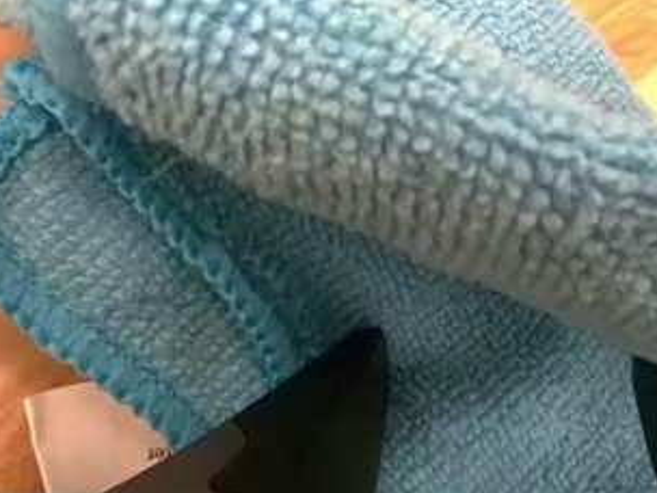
the spot at pixel (640,394) depth ... 96 millimeters
sensor-to-spot at pixel (137,223) distance ... 94 millimeters
the spot at pixel (14,282) distance from the spot at pixel (5,247) ... 4 millimeters
the spot at pixel (5,247) z-depth ... 90 millimeters
the spot at pixel (61,442) z-depth ... 89 millimeters
the spot at pixel (14,282) distance from viewpoint ... 89 millimeters
the spot at pixel (428,463) z-depth ... 105 millimeters
the spot at pixel (139,452) camera range ... 92 millimeters
